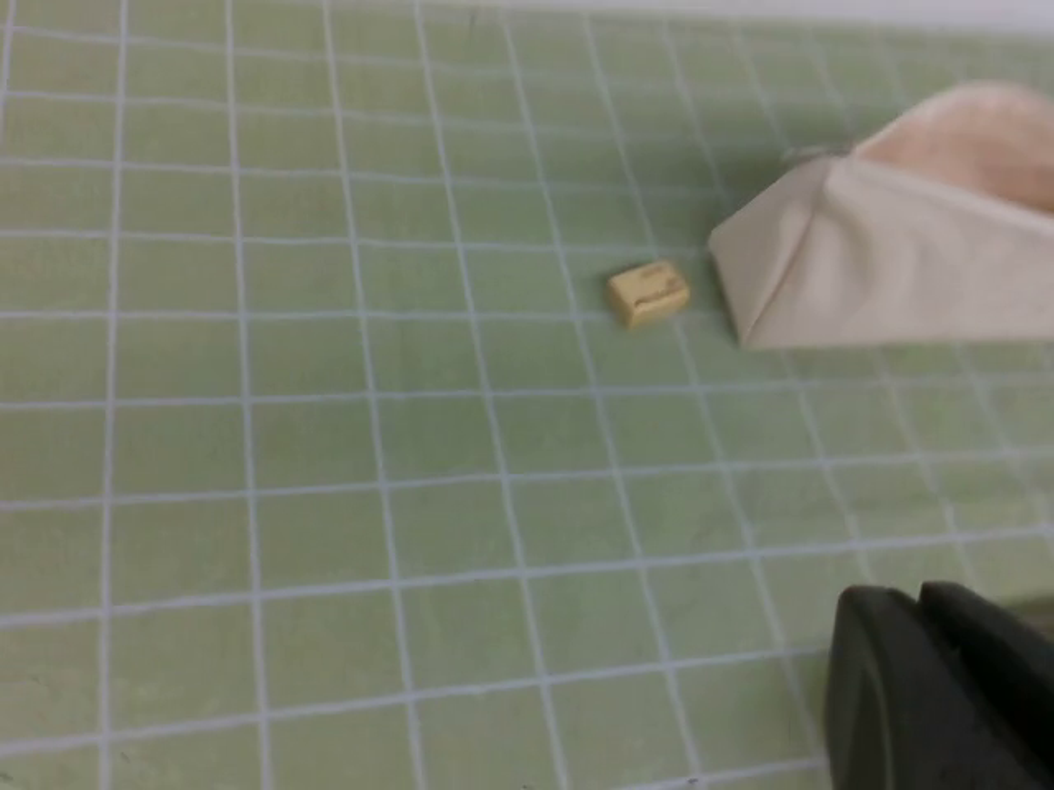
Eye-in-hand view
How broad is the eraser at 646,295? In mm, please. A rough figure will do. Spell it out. thirty-nine millimetres
